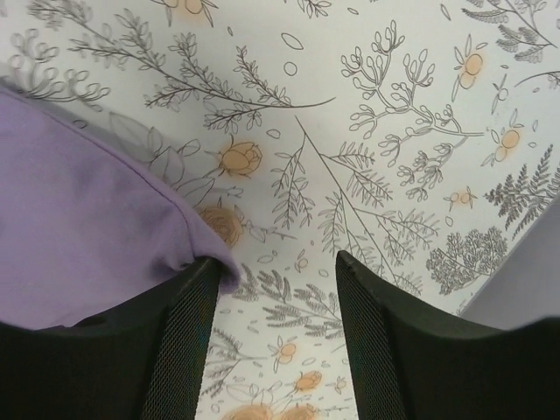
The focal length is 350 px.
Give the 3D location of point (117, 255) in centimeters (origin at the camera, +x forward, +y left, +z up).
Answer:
(15.5, 7.4, -1.9)

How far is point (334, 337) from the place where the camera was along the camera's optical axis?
23.7 centimetres

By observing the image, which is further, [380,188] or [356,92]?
[380,188]

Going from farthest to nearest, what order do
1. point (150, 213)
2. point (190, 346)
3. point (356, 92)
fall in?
point (356, 92), point (150, 213), point (190, 346)

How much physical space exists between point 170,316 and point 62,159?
9.2cm

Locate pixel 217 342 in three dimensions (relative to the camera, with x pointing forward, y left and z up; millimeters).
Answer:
(211, 39, -79)

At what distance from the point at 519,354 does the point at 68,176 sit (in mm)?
155

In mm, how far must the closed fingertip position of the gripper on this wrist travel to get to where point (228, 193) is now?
45

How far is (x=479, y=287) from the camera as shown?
0.26 metres

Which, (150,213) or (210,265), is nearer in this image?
(210,265)

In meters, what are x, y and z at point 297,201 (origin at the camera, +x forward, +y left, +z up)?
(0.186, -0.009, 0.007)

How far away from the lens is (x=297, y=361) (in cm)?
23.7

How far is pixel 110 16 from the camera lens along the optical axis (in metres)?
0.13

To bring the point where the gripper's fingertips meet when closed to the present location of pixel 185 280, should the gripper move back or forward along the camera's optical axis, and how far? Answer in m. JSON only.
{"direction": "back", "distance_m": 0.043}

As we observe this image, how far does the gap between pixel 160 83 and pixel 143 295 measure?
94mm

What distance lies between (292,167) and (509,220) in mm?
167

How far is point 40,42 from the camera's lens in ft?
0.42

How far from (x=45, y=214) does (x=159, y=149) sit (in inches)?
2.14

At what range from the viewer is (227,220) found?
0.589ft

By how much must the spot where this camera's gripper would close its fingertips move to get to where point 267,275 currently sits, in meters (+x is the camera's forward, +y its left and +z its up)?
(0.051, 0.006, -0.017)

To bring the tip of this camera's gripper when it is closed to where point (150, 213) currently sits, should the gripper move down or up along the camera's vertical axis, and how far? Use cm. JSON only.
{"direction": "up", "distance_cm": 1.9}

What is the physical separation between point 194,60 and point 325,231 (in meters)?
0.11

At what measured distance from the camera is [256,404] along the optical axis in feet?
0.80

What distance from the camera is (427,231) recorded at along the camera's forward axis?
0.724 feet

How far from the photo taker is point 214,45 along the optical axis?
14.5 centimetres

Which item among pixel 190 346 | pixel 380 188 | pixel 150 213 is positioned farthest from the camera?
pixel 380 188
